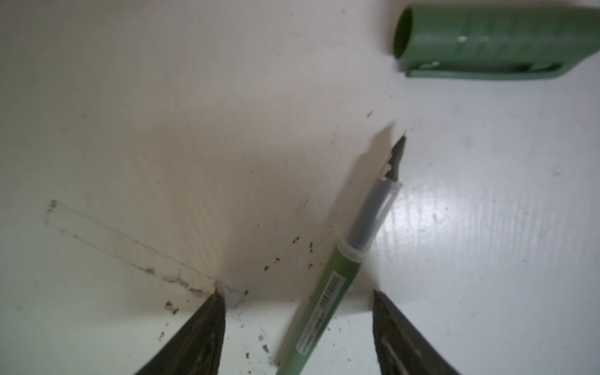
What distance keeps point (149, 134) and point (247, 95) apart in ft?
0.123

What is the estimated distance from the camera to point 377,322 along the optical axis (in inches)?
3.49

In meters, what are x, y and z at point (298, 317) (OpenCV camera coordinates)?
(-0.001, 0.059, 0.101)

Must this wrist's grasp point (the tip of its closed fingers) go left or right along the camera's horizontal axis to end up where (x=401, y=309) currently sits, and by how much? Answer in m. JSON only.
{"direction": "right", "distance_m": 0.049}

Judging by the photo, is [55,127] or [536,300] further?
[536,300]

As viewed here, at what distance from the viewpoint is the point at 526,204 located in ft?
0.268

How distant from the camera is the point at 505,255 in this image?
8.9cm

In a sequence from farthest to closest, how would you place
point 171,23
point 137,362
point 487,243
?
1. point 137,362
2. point 487,243
3. point 171,23

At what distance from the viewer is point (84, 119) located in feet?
0.238

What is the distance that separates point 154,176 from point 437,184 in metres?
0.107

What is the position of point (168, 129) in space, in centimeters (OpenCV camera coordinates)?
(-4.6, -1.9, 7.4)

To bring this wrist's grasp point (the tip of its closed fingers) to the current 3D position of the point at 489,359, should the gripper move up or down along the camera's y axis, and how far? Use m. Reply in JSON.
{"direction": "down", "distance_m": 0.033}

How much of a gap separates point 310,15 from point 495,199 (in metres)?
0.092

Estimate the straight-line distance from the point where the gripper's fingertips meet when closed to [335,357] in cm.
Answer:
4.0

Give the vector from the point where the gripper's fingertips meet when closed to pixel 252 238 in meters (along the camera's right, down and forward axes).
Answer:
(-0.019, -0.031, -0.007)

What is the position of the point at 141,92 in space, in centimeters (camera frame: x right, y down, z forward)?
(-5.3, -2.9, 7.0)

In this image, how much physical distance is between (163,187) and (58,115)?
1.55 inches

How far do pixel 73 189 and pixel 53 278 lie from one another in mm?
45

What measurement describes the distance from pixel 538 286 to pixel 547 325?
25mm

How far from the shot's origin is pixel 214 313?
82 mm

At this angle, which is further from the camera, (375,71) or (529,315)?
(529,315)

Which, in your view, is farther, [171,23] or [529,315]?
[529,315]

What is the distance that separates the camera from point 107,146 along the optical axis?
0.075m

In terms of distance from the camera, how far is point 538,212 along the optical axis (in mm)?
83

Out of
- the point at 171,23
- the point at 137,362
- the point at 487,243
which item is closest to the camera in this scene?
the point at 171,23

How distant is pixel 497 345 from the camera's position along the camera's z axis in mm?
106

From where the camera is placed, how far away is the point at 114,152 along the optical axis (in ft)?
0.249
